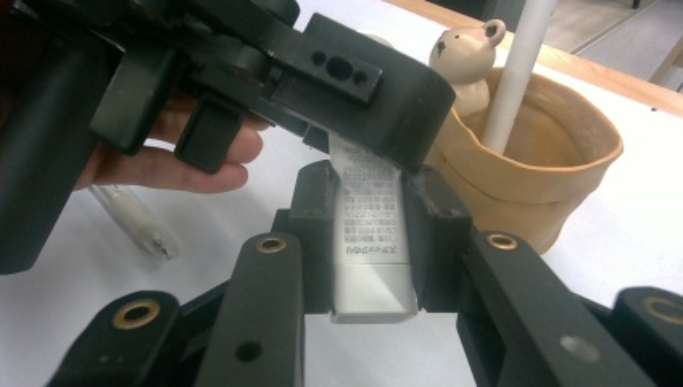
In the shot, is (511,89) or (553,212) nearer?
(553,212)

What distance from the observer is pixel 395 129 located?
7.2cm

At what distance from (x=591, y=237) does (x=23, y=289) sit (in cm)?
30.1

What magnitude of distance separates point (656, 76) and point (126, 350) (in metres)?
1.695

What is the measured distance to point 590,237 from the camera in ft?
0.652

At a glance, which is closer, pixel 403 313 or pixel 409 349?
pixel 403 313

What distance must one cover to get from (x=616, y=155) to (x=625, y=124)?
199mm

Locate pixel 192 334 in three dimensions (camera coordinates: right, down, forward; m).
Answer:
(-0.027, 0.026, 0.064)

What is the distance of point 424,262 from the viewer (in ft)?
0.249

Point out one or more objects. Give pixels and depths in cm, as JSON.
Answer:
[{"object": "white stick", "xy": [519, 65], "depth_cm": 15.6}, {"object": "white tube", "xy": [369, 242], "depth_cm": 8.3}]

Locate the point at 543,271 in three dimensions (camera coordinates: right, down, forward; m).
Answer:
(0.037, 0.014, 0.063)

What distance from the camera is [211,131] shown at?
0.137m

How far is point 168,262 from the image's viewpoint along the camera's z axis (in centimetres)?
18.0

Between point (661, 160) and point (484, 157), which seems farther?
point (661, 160)

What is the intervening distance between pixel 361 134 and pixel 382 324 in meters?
0.114

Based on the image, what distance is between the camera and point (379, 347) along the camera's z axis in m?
0.154

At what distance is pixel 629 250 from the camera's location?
19.3 centimetres

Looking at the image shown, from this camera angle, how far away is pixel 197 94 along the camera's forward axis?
14.4cm
